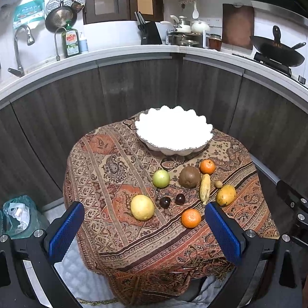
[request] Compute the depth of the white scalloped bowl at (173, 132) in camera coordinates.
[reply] Approximately 0.583 m.
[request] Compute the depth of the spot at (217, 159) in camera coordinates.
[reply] Approximately 0.482 m.
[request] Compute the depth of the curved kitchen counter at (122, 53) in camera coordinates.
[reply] Approximately 0.501 m.
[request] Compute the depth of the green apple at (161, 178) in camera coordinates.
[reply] Approximately 0.380 m.
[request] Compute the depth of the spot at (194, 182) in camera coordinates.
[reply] Approximately 0.372 m.
